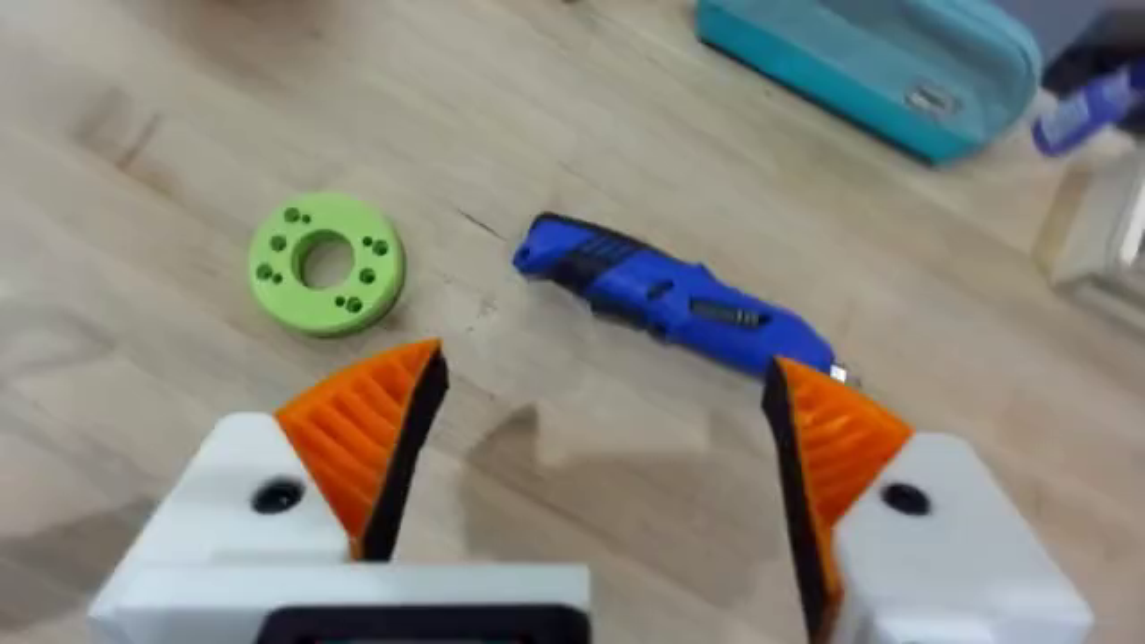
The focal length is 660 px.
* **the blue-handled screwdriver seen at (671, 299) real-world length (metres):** 0.206
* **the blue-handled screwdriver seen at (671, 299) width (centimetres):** 5.1
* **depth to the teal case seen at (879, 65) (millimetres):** 437
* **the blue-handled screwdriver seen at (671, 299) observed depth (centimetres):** 38.8
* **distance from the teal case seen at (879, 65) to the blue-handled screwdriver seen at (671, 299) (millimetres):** 220
